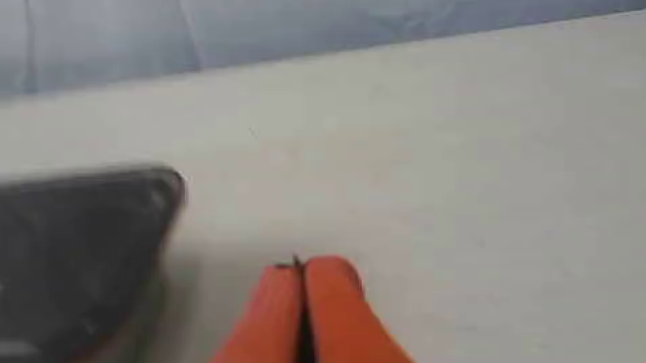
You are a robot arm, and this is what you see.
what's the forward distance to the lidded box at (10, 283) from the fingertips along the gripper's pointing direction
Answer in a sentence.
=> Ignoring sideways offset, the lidded box at (10, 283) is ahead of the fingertips along the approach axis by 19.8 centimetres.
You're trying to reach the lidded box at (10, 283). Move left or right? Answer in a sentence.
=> To grasp the lidded box at (10, 283), the jaws have to slide left.
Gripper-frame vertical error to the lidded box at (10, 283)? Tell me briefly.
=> It's 12.0 centimetres down.
